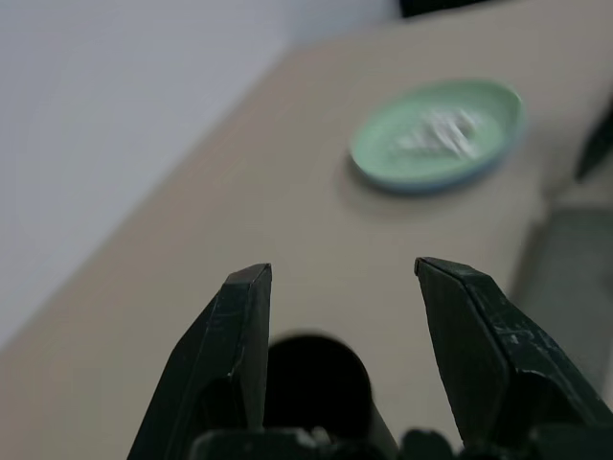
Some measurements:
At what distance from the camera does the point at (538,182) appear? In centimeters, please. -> Maybe 36.3cm.
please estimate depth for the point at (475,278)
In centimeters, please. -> Somewhere near 7.9cm.
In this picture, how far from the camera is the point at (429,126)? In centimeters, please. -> Depth: 46.3cm.
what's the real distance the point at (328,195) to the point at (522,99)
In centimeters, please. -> About 26.0cm apart.
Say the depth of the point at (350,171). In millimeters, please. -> Depth: 490mm.
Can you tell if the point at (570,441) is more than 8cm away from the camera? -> no
